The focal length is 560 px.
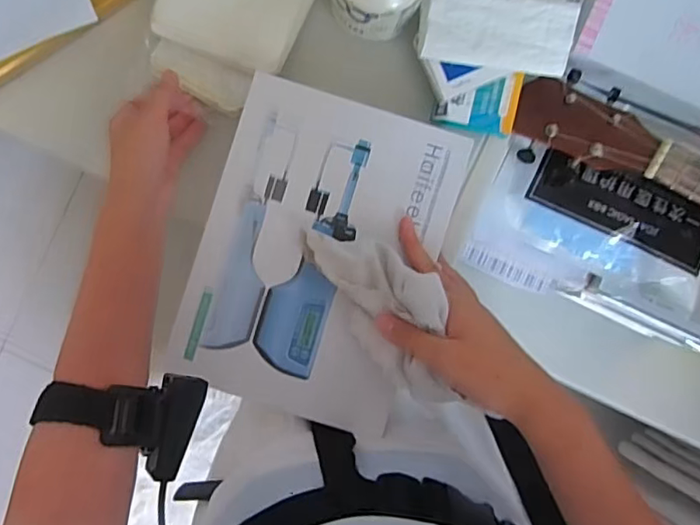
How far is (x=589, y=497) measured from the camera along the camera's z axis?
0.36m

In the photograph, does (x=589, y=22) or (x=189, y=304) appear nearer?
(x=189, y=304)

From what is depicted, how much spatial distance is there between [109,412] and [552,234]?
42.5 centimetres

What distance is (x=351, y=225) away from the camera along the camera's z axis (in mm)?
459

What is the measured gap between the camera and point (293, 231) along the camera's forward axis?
45.6 centimetres

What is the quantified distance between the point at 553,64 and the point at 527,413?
0.28m

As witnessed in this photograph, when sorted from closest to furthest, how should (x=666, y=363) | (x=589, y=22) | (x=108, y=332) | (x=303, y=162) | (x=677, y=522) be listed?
(x=108, y=332) < (x=303, y=162) < (x=589, y=22) < (x=666, y=363) < (x=677, y=522)

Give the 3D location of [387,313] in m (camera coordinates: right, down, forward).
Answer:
(0.026, 0.036, 0.416)

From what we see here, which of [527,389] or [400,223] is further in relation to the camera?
[400,223]

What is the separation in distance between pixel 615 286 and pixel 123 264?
462mm

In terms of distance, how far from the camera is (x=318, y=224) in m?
0.46

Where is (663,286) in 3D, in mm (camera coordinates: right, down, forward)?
(299, 21, 568)

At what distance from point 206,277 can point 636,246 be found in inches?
15.66

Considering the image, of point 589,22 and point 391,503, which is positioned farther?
point 589,22

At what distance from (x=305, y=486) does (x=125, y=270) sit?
200 mm

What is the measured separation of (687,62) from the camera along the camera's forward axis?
0.53 meters

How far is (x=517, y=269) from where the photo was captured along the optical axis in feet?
2.05

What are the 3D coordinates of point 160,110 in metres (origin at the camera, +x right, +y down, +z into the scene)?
(-0.148, -0.118, 0.418)

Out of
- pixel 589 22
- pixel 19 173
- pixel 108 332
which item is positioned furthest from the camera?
pixel 19 173

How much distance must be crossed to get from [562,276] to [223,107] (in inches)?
15.29

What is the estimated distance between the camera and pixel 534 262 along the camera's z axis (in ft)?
2.00

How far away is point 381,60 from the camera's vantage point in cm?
51.8

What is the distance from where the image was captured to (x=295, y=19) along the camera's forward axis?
488mm
